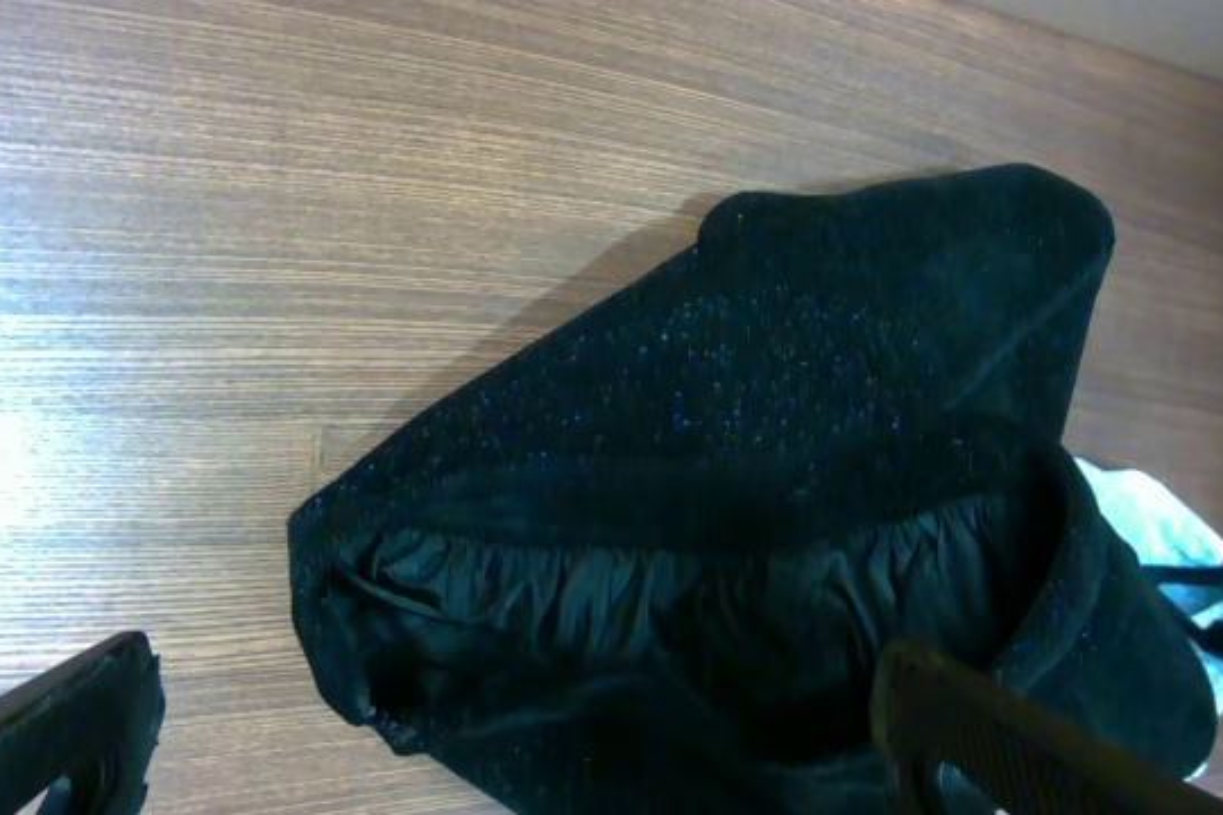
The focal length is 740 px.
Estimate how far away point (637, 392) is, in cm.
32.3
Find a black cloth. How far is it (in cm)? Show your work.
Location: (750, 485)
Edges: (292, 568), (1074, 469)
Size in the image = √((1074 − 292)² + (568 − 469)²) = 788 px
Real size ≈ 31.2 cm
Distance from the camera = focal length × real size / size in the image = 740 × 31.2 / 788 = 29.3 cm
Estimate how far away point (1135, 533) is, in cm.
43.6
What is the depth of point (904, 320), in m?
0.355
